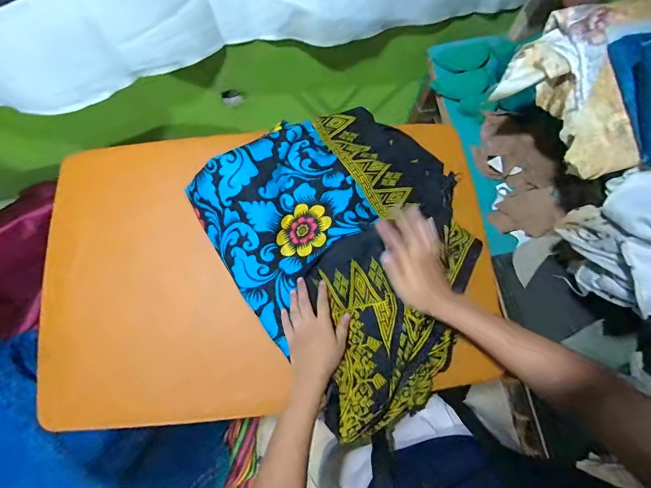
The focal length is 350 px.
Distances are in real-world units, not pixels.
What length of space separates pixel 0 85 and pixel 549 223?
1158 mm

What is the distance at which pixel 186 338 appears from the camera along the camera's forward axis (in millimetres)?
697

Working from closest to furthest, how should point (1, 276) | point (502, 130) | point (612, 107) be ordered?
point (612, 107) → point (502, 130) → point (1, 276)

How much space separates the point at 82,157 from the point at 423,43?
33.31 inches

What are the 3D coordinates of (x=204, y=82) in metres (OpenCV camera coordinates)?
(-0.323, -0.431, 0.943)

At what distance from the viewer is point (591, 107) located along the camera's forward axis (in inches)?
18.65

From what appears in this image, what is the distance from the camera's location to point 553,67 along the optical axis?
0.506 meters

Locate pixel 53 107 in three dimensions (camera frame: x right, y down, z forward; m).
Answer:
(-0.612, -0.307, 0.797)

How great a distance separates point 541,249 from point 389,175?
0.369 m

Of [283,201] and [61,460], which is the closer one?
[283,201]

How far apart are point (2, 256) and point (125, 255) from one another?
71.8 centimetres

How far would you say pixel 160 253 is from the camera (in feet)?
2.330

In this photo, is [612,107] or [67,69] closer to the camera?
[612,107]

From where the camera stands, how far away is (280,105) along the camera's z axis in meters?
1.024

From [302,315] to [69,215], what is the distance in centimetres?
45.5

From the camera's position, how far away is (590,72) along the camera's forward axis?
0.468 meters

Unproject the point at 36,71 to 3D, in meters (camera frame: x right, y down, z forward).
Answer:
(-0.596, -0.357, 0.731)

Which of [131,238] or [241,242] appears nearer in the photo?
[241,242]

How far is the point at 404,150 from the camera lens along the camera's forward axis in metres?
0.657

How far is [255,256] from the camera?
559mm

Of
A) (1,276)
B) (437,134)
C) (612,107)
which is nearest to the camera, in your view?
(612,107)

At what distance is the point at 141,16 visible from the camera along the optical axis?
690mm

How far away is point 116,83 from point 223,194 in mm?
458
